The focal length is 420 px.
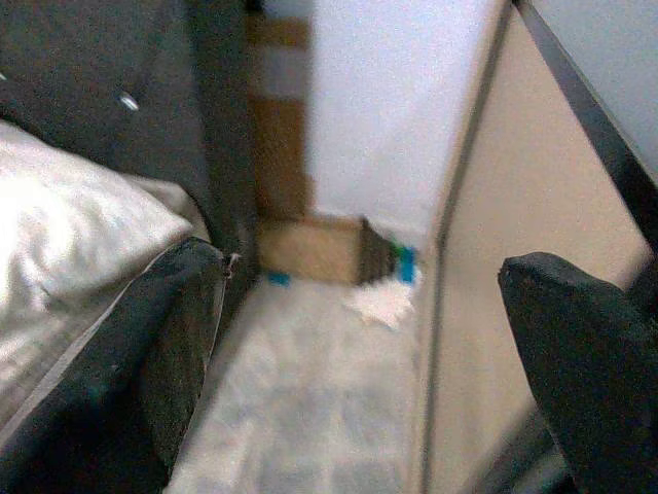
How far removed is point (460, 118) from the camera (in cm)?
100.3

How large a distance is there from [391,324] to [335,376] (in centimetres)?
19.6

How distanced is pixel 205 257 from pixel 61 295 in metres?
0.534

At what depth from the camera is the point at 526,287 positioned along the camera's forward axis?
0.089 metres

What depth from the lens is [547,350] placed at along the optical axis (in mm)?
83

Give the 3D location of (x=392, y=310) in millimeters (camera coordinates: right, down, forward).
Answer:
(164, 171, 1071)

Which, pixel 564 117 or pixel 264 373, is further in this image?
pixel 264 373

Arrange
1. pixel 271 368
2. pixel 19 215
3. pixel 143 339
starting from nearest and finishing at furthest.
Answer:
pixel 143 339, pixel 19 215, pixel 271 368

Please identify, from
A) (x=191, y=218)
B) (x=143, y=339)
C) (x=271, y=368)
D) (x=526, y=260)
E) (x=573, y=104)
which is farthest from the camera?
(x=271, y=368)

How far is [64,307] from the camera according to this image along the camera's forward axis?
0.540 metres

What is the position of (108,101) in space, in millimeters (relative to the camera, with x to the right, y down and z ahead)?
(-375, -242, 715)

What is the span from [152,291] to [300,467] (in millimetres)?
843

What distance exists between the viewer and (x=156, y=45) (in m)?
0.634

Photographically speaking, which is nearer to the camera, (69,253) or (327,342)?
(69,253)

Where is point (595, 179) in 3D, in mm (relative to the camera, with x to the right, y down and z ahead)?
(198, -47, 309)

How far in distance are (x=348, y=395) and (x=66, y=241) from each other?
0.633 metres

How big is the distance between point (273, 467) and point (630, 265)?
0.750 metres

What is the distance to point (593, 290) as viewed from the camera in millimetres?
74

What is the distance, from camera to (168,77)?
2.175 ft

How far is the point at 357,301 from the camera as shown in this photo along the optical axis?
1093mm

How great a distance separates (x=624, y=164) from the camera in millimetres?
276

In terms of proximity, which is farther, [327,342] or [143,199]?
[327,342]
